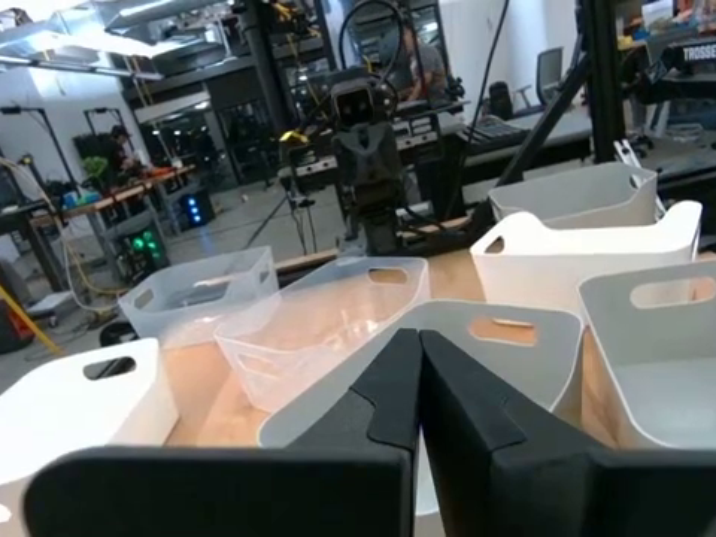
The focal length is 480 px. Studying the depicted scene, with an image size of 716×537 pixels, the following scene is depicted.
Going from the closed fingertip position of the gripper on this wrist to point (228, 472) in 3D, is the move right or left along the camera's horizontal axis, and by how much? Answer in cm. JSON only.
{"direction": "left", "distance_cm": 2.2}

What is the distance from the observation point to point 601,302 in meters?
0.360

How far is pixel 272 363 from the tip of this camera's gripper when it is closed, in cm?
31.1

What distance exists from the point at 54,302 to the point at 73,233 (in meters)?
0.666

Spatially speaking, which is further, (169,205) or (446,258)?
(169,205)

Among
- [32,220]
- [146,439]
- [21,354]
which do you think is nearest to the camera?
[146,439]

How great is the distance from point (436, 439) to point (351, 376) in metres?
0.270

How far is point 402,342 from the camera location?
0.322 ft

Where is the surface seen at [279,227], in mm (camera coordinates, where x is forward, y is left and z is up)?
(4357, 698, 366)

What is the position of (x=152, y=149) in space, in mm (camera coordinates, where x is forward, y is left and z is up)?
(4752, 1993, 1153)

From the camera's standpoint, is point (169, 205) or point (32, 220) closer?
point (32, 220)

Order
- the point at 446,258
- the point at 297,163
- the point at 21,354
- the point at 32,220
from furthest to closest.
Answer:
the point at 32,220, the point at 21,354, the point at 446,258, the point at 297,163

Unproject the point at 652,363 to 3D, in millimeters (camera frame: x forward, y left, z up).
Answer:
(366, -229, -74)

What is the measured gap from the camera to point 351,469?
34 millimetres

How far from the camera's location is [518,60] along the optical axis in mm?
4842

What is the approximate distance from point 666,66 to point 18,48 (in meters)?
4.827

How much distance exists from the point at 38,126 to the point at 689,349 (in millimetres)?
4977

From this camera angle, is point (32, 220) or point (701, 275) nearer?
point (701, 275)

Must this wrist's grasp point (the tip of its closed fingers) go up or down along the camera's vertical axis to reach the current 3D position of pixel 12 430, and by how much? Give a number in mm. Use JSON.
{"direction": "down", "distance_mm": 127}

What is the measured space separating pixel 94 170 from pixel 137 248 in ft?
2.546

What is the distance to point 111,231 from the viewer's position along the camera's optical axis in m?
4.413

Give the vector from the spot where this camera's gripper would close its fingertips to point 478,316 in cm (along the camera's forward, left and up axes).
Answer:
(26.3, -8.0, -1.7)

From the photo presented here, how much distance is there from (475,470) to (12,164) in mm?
4598

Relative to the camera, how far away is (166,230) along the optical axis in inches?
187.64

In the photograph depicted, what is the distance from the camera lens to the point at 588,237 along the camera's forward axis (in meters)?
0.524

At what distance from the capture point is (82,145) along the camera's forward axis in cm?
439.3

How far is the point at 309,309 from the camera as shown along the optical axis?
0.675 m
